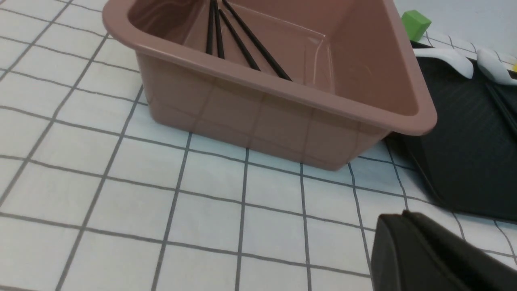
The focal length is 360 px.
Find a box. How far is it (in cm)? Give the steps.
Position in the image: (259, 109)
Endpoints: (143, 85), (426, 85)
Span in pixels = 426 - 143 = 283 px
Real span ≈ 20.7 cm
Depth = focal length · real span / span in pixels = 360 · 20.7 / 283 = 26.3 cm
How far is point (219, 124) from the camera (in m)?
0.27
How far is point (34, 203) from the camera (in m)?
0.22
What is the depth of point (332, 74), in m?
0.42
